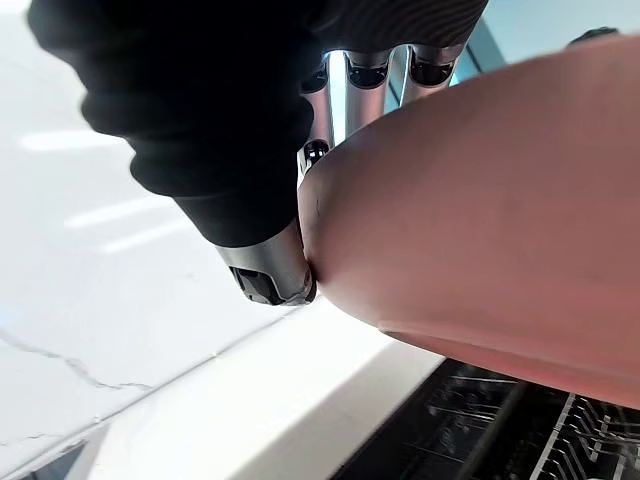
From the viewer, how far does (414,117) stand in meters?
0.061

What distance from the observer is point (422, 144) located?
6.0 cm

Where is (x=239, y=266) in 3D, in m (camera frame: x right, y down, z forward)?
(-0.018, 0.003, 0.073)

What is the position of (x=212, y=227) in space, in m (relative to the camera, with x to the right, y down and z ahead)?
(-0.021, -0.005, 0.063)

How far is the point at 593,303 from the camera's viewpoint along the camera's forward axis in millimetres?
48

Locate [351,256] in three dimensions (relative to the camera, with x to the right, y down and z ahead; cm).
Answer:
(1.0, 0.1, 7.9)

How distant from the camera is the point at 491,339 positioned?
0.206 ft

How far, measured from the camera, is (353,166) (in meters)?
0.072

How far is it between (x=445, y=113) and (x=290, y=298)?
58 mm

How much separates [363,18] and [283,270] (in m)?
0.057

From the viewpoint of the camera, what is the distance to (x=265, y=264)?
0.073 meters

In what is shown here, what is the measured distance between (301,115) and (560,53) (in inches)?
1.68

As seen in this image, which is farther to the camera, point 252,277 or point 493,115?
point 252,277

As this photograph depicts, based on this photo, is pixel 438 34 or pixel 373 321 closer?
pixel 438 34

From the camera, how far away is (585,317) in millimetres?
49

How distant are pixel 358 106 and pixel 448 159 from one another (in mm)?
79

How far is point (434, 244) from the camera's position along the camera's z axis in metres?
0.061

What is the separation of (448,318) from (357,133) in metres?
0.048

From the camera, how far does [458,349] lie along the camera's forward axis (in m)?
0.085

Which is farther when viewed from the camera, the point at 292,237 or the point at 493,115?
the point at 292,237
